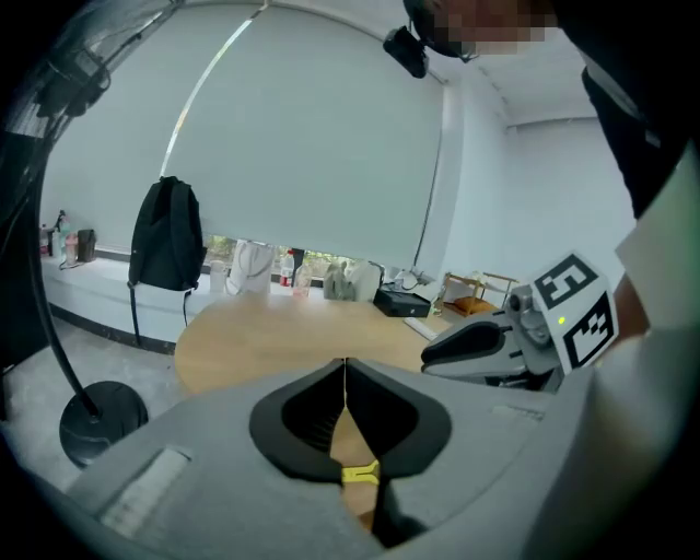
point (223, 339) range from camera: 312 millimeters
more distant: point (456, 248) or point (238, 269): point (456, 248)
point (366, 199) depth from viewpoint: 1009 millimeters
closer to viewer point (213, 312) vs point (396, 214): point (213, 312)
point (403, 132) depth (from camera): 963 millimeters
